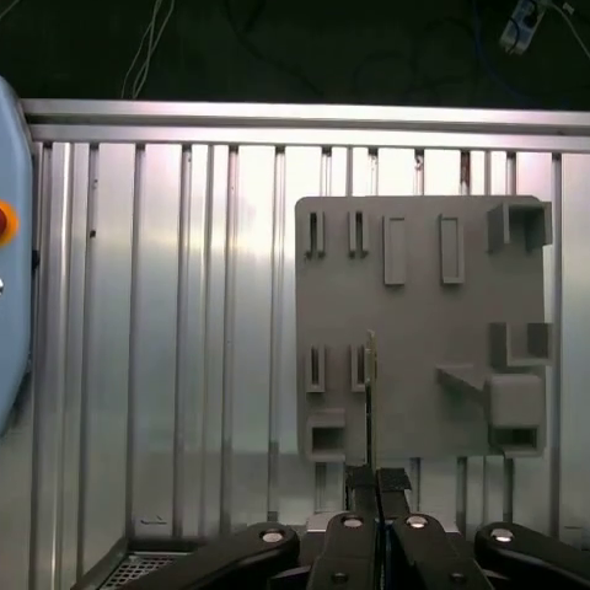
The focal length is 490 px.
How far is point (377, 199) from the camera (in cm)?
40.8
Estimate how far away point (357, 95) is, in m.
1.237
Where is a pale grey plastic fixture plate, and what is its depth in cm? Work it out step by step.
Location: (436, 273)
Edge pixels: (422, 197), (426, 457)
Size in the image = √((426 - 422)² + (457 - 197)²) = 260 px
True size ≈ 21.6 cm
Distance = focal length × true size / size in the image = 490 × 21.6 / 260 = 40.7 cm
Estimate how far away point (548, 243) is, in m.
0.370
